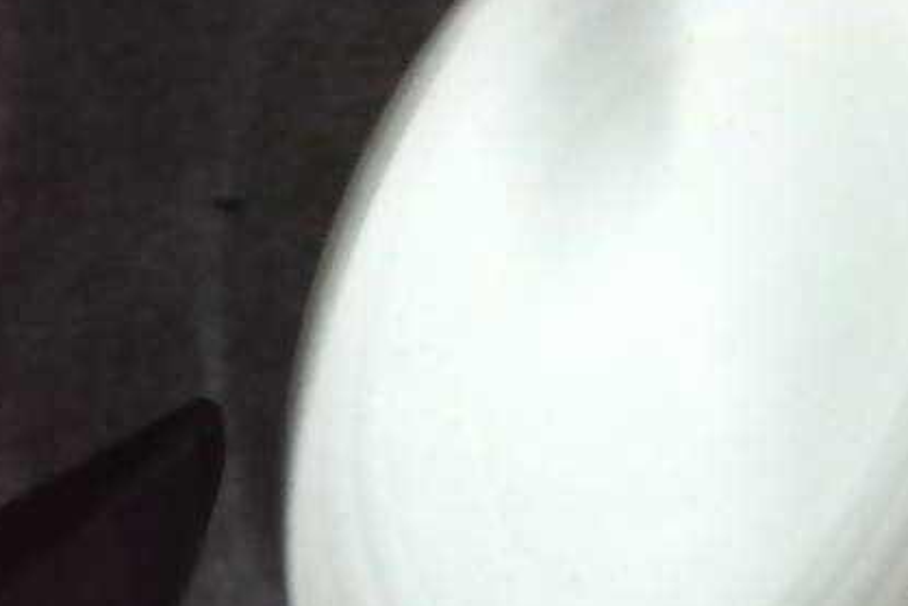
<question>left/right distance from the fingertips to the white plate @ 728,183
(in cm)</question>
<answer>Right 2.5 centimeters</answer>
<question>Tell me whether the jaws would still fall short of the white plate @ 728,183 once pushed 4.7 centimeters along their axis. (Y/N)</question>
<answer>Y</answer>
